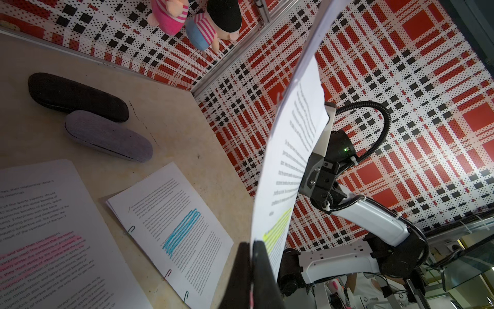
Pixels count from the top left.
Based on this photo, what's the distance between the black case located at x=78, y=97 and the grey case located at x=108, y=136 (centimetres)? Write numbers in words.
nine centimetres
How wide is the grey case located at x=108, y=136, so I know how far to open the claw (centimetres)? Write numbers in words.
six centimetres
